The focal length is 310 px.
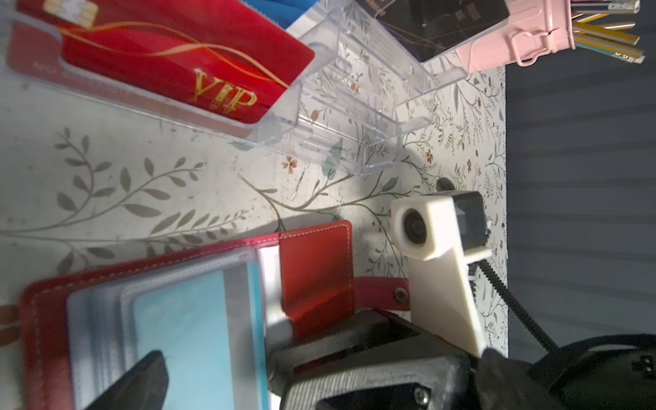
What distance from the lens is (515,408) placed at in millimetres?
80

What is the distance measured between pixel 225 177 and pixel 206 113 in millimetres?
33

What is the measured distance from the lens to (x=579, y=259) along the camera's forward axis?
0.564 metres

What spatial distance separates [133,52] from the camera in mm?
99

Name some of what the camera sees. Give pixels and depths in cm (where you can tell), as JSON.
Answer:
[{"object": "clear acrylic rack", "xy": [309, 112]}, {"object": "light-blue credit card", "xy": [202, 345], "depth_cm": 13.4}]

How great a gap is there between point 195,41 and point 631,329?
0.712 meters

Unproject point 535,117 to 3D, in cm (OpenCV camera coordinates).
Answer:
(40.3, -16.0, 61.2)

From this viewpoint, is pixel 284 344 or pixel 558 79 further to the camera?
pixel 558 79

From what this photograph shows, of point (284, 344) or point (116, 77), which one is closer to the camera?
point (116, 77)

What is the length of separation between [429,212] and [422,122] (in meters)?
0.169

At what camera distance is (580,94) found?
570mm

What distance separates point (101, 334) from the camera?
0.363 feet

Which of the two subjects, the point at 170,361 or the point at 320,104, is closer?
the point at 170,361

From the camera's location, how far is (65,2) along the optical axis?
0.081m

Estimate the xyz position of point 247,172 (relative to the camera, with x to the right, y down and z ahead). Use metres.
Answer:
(-0.042, -0.016, 0.159)

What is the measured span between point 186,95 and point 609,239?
0.678m

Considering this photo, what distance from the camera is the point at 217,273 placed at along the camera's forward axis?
0.141 m

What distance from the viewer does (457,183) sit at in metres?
0.393
